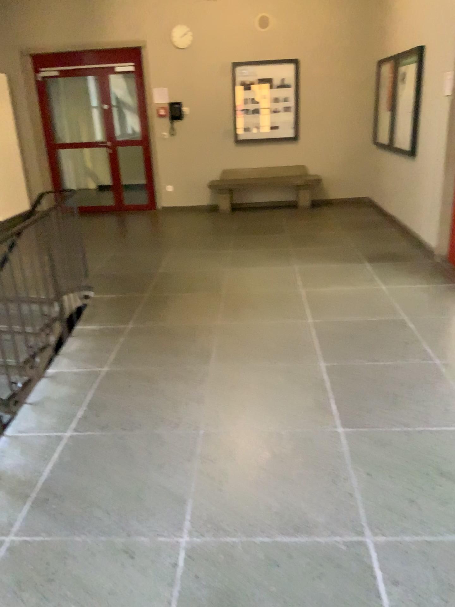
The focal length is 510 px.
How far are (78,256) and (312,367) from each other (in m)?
2.11

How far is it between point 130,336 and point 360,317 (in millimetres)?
1675

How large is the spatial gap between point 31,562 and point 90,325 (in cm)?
220

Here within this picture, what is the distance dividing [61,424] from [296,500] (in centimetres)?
130

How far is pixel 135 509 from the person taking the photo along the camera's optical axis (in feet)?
6.76

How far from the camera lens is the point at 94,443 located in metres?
2.50

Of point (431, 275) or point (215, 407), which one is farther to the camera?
point (431, 275)

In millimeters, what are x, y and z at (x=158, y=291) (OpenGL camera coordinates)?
(-594, 46, -4457)

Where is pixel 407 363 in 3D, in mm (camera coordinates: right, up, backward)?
(1099, -400, -3080)

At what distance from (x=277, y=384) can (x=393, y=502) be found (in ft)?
3.39

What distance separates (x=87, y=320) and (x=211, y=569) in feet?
8.34

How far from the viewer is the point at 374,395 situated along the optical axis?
2.75m

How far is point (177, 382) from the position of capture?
302cm

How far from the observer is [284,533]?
6.26ft

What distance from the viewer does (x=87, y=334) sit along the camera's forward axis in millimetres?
3727

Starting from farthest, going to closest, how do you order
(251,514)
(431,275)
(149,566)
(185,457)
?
(431,275) → (185,457) → (251,514) → (149,566)

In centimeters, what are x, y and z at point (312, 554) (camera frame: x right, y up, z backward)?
(31, -92, -181)

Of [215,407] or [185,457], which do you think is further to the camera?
[215,407]

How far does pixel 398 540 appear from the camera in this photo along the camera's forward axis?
1.85 m

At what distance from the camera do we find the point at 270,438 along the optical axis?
2.47 m

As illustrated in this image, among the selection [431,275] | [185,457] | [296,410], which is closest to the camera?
[185,457]

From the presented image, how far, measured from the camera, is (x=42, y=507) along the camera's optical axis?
6.89ft
